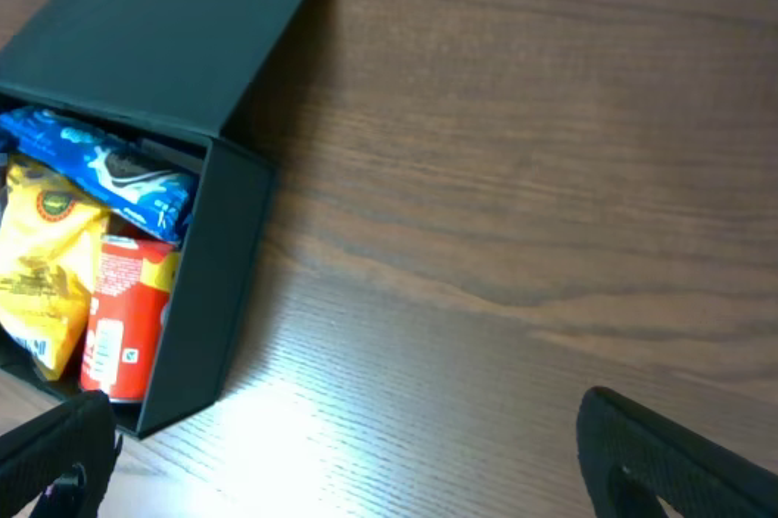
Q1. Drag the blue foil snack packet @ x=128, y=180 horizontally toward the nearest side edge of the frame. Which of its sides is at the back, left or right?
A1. Right.

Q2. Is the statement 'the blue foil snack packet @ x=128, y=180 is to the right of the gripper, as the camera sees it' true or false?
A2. False.

